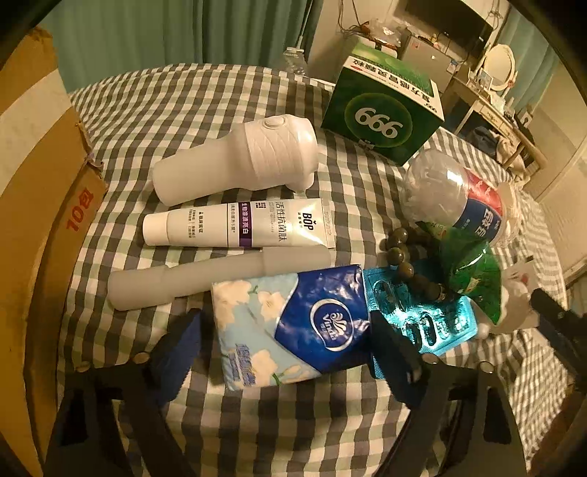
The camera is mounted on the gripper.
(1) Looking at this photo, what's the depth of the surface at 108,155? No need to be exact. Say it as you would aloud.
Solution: fourteen centimetres
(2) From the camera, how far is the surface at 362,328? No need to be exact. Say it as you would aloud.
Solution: nine centimetres
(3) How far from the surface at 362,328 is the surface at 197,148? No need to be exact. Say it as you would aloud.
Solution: thirteen centimetres
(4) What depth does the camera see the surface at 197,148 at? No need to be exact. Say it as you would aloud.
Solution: eleven centimetres
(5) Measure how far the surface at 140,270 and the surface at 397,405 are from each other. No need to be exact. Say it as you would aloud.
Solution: sixteen centimetres
